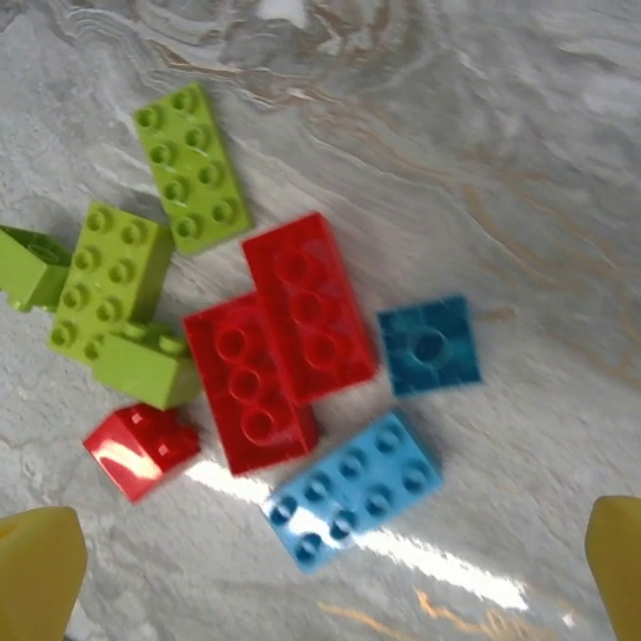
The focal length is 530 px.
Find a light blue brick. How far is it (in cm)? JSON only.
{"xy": [355, 489], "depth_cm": 19.2}
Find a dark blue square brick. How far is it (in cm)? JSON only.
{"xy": [429, 344], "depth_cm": 18.4}
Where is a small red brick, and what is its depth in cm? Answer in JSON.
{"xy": [140, 448], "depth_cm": 19.5}
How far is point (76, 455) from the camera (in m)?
0.236
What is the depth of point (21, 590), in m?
0.076
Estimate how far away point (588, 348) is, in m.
0.194
